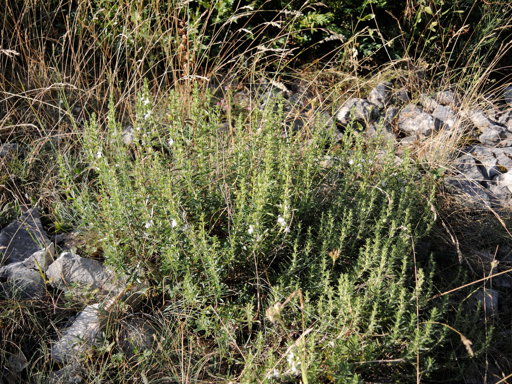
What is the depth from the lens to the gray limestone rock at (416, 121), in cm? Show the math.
Opposite edges: (401, 109), (437, 130)
True size parallel to the image plane ≈ 17.7 cm
Size in the image = √((437 − 401)² + (130 − 109)²) = 42 px
Focal length ≈ 410 px
Depth = focal length × true size ÷ size in the image = 410 × 17.7 ÷ 42 = 172.8 cm
